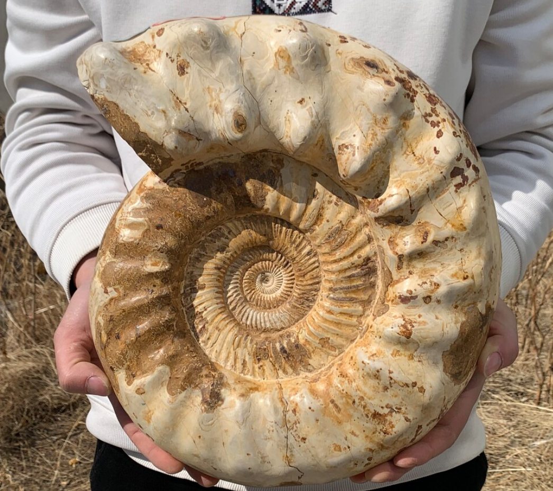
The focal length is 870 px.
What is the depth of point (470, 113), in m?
0.84
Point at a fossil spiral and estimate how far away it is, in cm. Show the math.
Position in the image: (287, 248)
Opposite edges: (238, 19), (337, 477)
Size in the image = √((337 - 238)² + (477 - 19)²) = 469 px
Physical size ≈ 36.0 cm
Depth = focal length × physical size / size in the image = 870 × 36.0 / 469 = 66.8 cm
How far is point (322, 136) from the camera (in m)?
0.65
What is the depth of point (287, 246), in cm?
68.9
